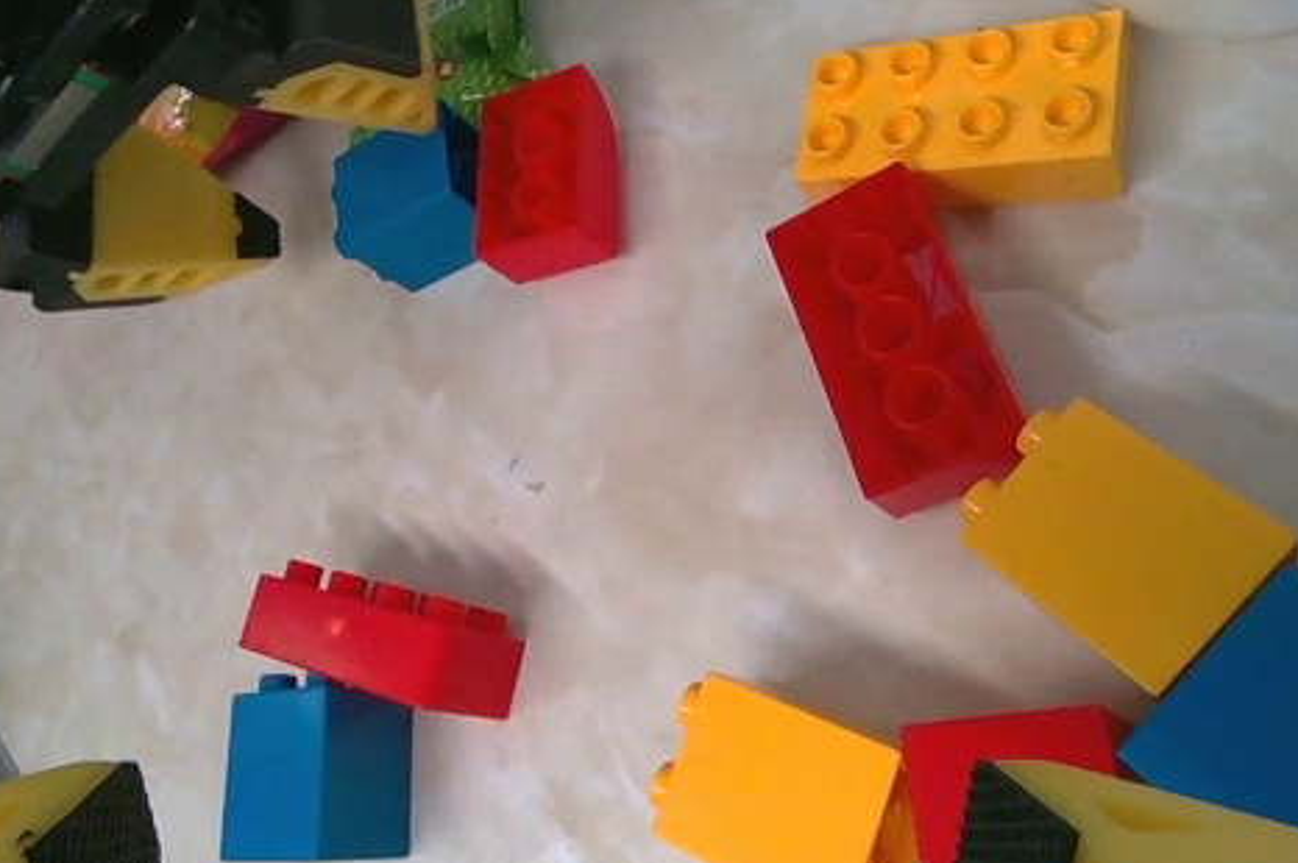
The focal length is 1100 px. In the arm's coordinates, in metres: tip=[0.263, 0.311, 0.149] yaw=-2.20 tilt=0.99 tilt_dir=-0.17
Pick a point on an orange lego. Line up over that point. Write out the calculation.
Orange lego: pixel (778, 797)
Going straight down, the gripper lands at: (923, 839)
Error right in the picture ≈ -0.024 m
Error up in the picture ≈ 0.007 m
Picture right, in the arm's axes = (cos(yaw), sin(yaw)) = (cos(-2.20), sin(-2.20)) = (-0.589, -0.808)
Picture up, in the arm's axes = (-sin(yaw), cos(yaw)) = (0.808, -0.589)
Move = error right × picture right + error up × picture up = -0.024 × (-0.589, -0.808) + 0.007 × (0.808, -0.589) = (0.020, 0.015) m
New position = tip + move = (0.263, 0.311) + (0.020, 0.015) = (0.283, 0.326) m
Length of the move = √(0.020² + 0.015²) = 0.025 m
Already lined up (within 0.02 m)? 0.025 ≥ 0.02, so no
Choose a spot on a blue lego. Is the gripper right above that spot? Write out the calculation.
Blue lego: pixel (318, 769)
Going straight down, the gripper lands at: (923, 839)
Error right in the picture ≈ -0.133 m
Error up in the picture ≈ 0.017 m
Picture right, in the arm's axes = (cos(yaw), sin(yaw)) = (cos(-2.20), sin(-2.20)) = (-0.589, -0.808)
Picture up, in the arm's axes = (-sin(yaw), cos(yaw)) = (0.808, -0.589)
Move = error right × picture right + error up × picture up = -0.133 × (-0.589, -0.808) + 0.017 × (0.808, -0.589) = (0.092, 0.097) m
New position = tip + move = (0.263, 0.311) + (0.092, 0.097) = (0.355, 0.408) m
Length of the move = √(0.092² + 0.097²) = 0.134 m
Lined up (within 0.02 m)? 0.134 ≥ 0.02, so no
